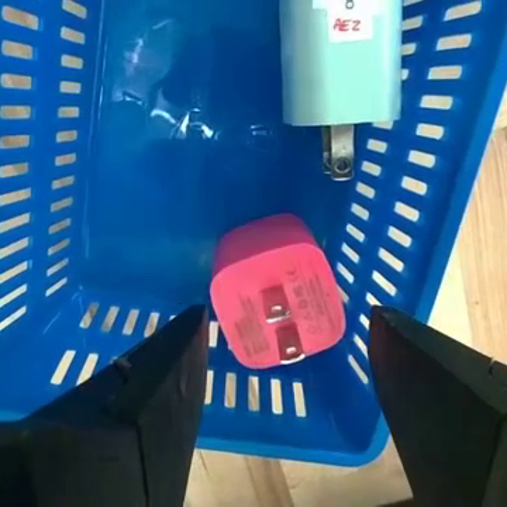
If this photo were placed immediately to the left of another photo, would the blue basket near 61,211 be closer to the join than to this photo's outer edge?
No

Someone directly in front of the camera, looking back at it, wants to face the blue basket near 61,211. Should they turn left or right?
Right

